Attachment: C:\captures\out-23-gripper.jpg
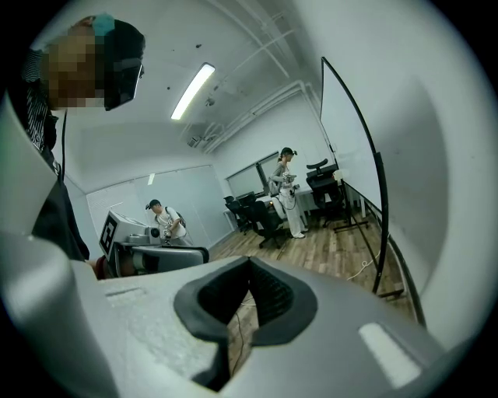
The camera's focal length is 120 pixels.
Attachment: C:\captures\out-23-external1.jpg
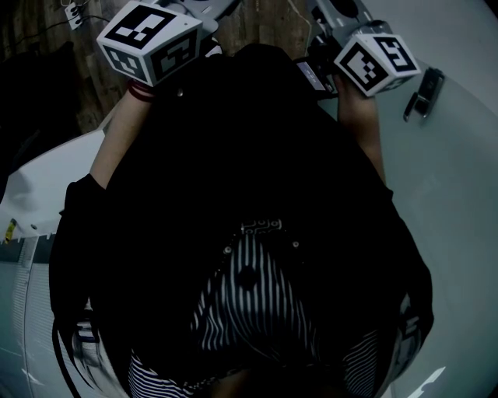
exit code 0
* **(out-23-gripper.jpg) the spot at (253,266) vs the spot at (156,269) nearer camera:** The spot at (253,266)
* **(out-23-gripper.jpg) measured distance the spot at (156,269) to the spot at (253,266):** 14 cm
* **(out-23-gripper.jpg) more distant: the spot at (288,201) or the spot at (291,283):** The spot at (288,201)
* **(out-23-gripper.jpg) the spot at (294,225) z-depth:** 209 cm
